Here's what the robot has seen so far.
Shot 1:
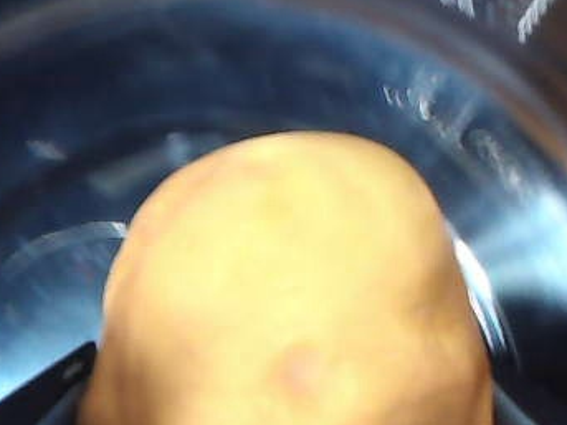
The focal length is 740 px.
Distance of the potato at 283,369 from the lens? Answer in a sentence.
It's roughly 8.6 centimetres from the lens.
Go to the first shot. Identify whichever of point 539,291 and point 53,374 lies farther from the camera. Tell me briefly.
Farther: point 539,291
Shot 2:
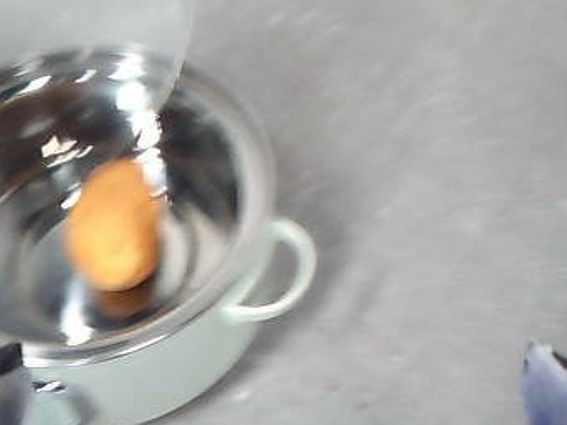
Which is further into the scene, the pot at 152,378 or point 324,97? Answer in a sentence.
Point 324,97, it's more distant.
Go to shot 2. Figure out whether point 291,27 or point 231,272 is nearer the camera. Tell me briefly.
Point 231,272.
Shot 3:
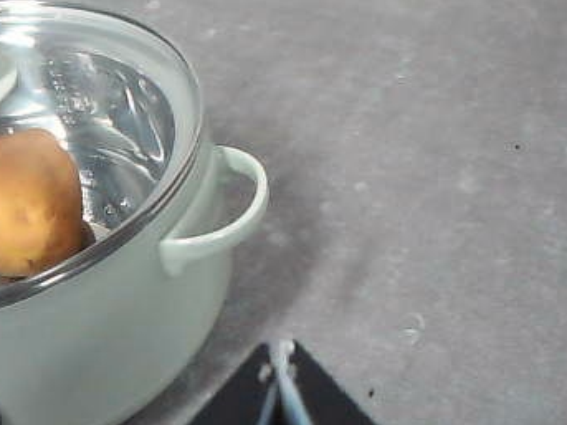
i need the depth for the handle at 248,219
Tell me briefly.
About 33.8 centimetres from the camera.
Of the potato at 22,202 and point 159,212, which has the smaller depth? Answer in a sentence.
Point 159,212 is closest.
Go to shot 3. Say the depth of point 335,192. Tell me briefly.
Maybe 52.3 centimetres.
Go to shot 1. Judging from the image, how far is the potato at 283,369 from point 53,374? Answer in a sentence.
I get 4.4 centimetres.
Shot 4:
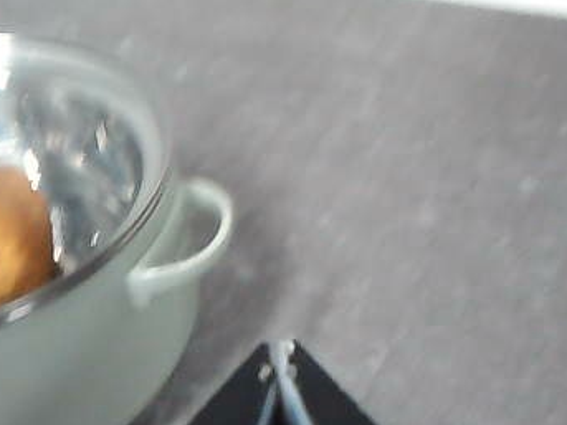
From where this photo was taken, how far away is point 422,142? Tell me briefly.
About 61.0 centimetres from the camera.
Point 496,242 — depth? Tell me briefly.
Approximately 52.3 centimetres.
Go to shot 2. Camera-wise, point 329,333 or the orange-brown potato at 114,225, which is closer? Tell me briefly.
Looks like the orange-brown potato at 114,225.
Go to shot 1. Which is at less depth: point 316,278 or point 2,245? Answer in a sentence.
The closer one is point 316,278.
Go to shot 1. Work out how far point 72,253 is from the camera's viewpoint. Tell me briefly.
18.2 centimetres.
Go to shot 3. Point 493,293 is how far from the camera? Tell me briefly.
Looks like 45.3 centimetres.
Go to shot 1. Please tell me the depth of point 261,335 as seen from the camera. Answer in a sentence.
The camera is 8.8 centimetres from point 261,335.
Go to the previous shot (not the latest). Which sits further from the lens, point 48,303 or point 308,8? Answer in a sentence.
Point 308,8 is farther.
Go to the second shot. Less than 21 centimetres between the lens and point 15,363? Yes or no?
Yes
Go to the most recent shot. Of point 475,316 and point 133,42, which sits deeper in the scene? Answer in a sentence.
Point 133,42 is the more distant one.
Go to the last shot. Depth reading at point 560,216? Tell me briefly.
53.9 centimetres, roughly.
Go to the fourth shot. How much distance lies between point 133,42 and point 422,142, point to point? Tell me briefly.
About 31.8 centimetres apart.
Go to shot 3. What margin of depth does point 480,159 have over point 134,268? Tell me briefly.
Estimated 21.3 centimetres.
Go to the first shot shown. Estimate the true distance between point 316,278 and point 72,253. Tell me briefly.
Close to 10.7 centimetres.
